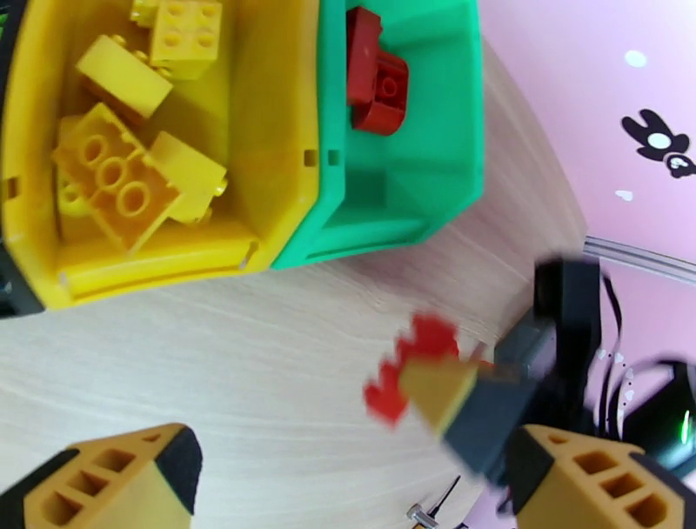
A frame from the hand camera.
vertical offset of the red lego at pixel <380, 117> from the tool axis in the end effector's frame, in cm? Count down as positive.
-7.1
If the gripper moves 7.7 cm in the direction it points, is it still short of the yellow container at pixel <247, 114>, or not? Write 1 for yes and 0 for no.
1
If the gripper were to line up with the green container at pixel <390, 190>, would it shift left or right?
right
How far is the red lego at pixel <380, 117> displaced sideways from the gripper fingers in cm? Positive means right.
+1.8
